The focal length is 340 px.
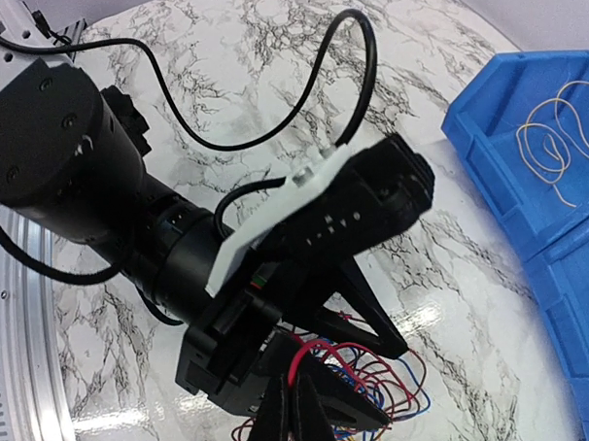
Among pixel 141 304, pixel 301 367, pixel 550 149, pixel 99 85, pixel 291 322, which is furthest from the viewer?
pixel 99 85

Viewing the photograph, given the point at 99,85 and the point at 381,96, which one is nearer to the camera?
the point at 381,96

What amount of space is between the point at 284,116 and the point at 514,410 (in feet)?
1.191

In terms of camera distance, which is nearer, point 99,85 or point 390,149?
point 390,149

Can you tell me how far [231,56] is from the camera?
16.20 inches

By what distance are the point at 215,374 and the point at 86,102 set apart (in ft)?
0.389

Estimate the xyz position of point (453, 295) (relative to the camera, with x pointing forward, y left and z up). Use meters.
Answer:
(0.255, -0.133, -0.063)

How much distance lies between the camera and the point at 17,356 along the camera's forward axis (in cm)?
24.2

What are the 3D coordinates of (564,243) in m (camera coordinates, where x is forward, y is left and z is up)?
(0.192, -0.199, -0.017)

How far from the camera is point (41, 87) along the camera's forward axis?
0.319 ft

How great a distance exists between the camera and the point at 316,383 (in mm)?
128

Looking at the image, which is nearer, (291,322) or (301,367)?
(301,367)

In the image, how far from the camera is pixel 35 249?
298mm

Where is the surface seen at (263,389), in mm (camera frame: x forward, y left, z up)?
(130, 13, -71)

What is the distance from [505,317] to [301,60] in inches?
14.54

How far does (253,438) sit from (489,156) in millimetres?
275

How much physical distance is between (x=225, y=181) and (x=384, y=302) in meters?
0.182

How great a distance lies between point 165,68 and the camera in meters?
0.413

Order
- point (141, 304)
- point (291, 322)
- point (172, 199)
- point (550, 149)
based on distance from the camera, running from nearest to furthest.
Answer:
point (172, 199) < point (291, 322) < point (141, 304) < point (550, 149)

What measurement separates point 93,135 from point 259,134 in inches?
10.08

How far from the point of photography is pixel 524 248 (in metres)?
0.229

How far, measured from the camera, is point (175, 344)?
24.9 centimetres

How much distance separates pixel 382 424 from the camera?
0.140 m
